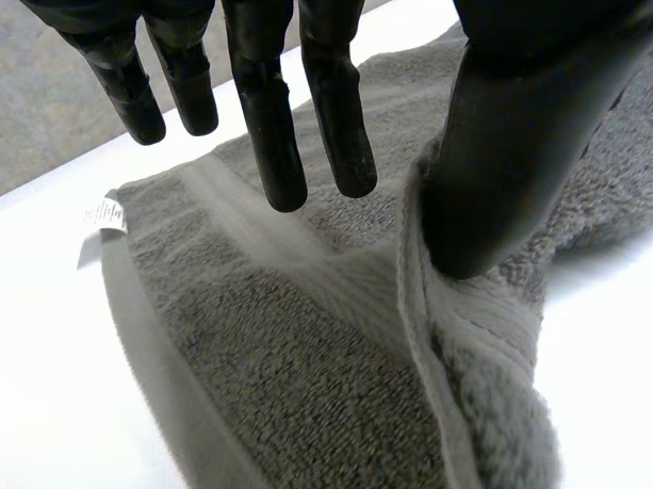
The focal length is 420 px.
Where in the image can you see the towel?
(303, 355)

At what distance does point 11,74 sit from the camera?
539mm

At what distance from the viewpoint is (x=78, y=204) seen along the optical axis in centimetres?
46.2

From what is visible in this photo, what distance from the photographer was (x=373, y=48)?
2.013 ft

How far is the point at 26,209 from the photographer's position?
1.608ft

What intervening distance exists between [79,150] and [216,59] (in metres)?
0.250

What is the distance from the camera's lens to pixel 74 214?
1.451 ft

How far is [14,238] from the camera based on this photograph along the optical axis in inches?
17.20

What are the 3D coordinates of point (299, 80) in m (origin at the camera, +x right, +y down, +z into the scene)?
(-0.038, -0.232, 0.593)

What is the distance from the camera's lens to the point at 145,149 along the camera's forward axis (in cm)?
55.2

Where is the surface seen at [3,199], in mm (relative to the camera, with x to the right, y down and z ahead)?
(-438, -61, 560)

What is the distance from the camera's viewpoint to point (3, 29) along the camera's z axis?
1.711ft
